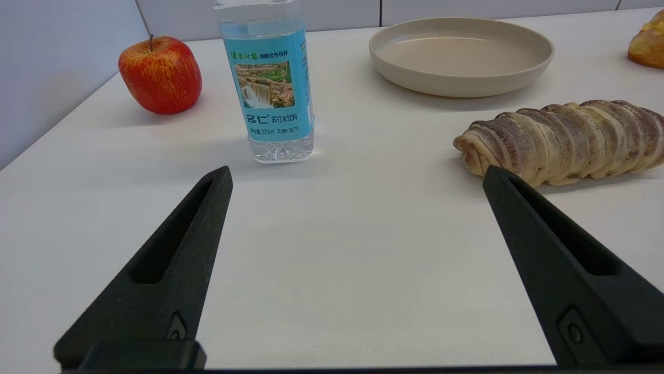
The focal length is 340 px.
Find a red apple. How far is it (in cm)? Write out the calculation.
Pixel: (161, 74)
Edge pixels: (144, 41), (181, 111)
Size in the image = sqrt((181 - 144)^2 + (111 - 41)^2) = 79 px
Actual size ≈ 8.4 cm
Distance = focal length * actual size / size in the image = 340 * 8.4 / 79 = 36.2 cm
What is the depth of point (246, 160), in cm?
30.5
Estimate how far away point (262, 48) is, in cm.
23.1
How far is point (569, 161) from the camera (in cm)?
23.4
